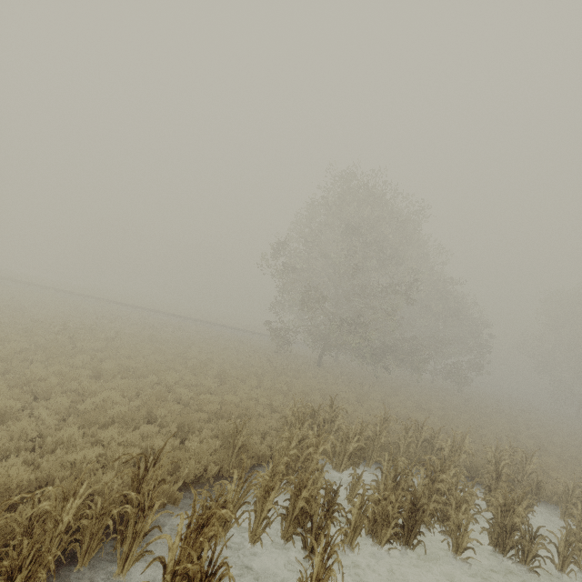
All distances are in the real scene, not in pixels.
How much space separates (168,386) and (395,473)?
9.28m

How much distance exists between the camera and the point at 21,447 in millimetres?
6484

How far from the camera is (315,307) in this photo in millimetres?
25391

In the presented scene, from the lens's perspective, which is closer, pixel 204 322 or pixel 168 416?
pixel 168 416

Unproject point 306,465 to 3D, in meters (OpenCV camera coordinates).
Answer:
(0.44, 4.84, 8.09)

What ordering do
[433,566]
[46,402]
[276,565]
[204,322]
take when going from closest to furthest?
[276,565], [433,566], [46,402], [204,322]

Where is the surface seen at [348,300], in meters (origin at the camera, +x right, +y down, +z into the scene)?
(4.79, 0.79, 24.14)

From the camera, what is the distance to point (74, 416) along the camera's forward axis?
8.41m

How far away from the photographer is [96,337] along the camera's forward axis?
56.0ft

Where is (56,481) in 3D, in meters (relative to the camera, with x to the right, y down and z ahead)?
(-4.55, 3.70, 5.65)

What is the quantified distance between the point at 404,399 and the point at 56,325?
22.6 metres

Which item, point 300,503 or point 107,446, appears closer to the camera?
point 300,503

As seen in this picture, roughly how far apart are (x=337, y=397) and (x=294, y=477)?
1257 centimetres

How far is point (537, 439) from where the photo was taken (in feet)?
65.7

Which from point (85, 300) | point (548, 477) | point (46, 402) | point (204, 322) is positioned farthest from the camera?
point (204, 322)

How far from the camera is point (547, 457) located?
15.1m

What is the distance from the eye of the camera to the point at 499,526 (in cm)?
767

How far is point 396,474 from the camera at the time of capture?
802 cm

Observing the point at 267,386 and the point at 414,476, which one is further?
the point at 267,386

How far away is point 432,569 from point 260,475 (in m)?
5.14

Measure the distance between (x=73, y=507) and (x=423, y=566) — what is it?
7749 mm
